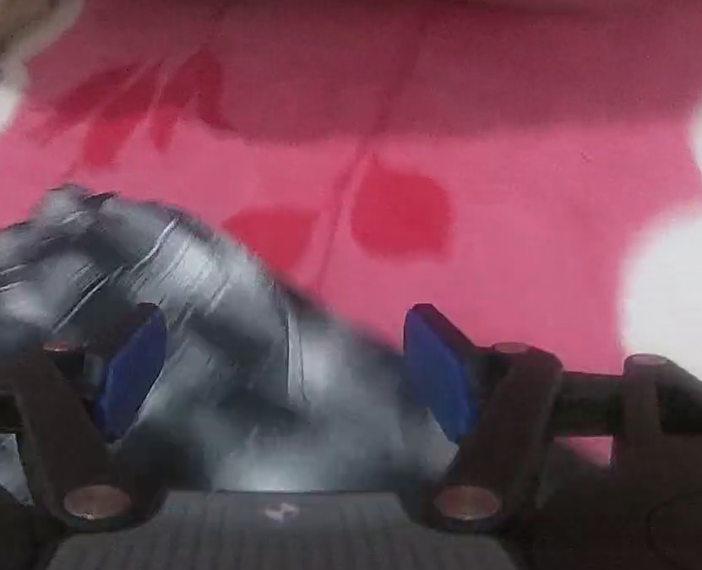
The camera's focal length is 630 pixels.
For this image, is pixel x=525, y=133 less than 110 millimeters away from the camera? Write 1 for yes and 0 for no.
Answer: 0
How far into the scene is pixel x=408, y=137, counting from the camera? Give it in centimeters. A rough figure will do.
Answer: I'd say 28 centimeters.
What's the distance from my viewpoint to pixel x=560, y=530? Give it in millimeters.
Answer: Close to 59 millimeters.
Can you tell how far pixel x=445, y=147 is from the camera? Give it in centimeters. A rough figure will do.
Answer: About 27 centimeters.
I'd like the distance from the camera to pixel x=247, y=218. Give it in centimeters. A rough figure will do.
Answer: About 27 centimeters from the camera.
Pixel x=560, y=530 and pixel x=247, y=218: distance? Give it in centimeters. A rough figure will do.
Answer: It's about 23 centimeters.
